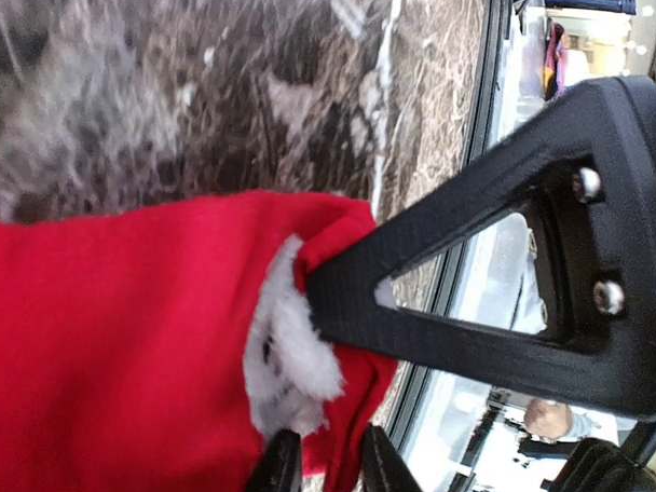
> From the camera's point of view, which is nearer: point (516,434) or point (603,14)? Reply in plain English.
Point (603,14), I think.
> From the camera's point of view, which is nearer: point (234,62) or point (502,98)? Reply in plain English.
Point (234,62), I think.
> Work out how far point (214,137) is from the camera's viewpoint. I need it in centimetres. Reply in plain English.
That's 6.4 centimeters.
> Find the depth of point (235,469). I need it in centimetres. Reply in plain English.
6.7 centimeters, roughly.
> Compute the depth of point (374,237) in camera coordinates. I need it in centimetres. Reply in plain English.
Around 7.6 centimeters.
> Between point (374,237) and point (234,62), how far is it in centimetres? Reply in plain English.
Estimated: 4.5 centimeters.
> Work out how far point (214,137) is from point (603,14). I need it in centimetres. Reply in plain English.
That's roughly 80.0 centimeters.
